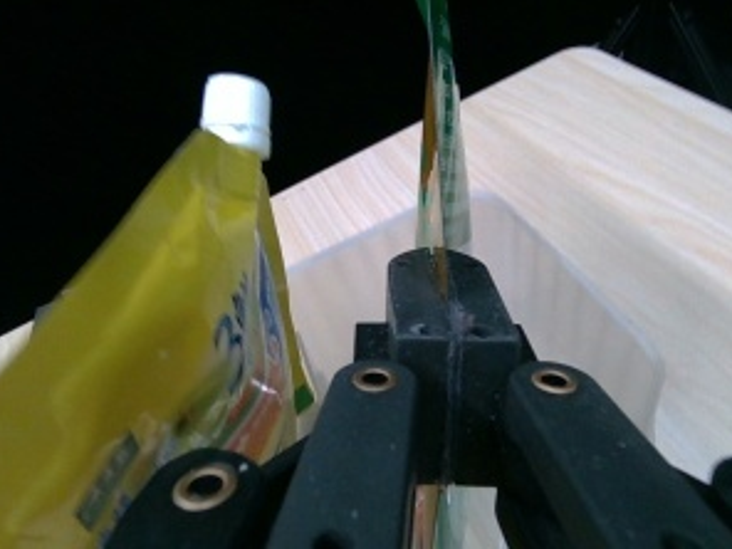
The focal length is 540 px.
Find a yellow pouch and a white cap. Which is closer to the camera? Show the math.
Yellow pouch: pixel (147, 377), depth ≈ 11.4 cm
White cap: pixel (233, 117), depth ≈ 15.9 cm
Compare the depths: 11.4 < 15.9
Answer: yellow pouch
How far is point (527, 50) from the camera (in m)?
1.099
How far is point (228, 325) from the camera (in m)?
0.144
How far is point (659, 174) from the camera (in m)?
0.364
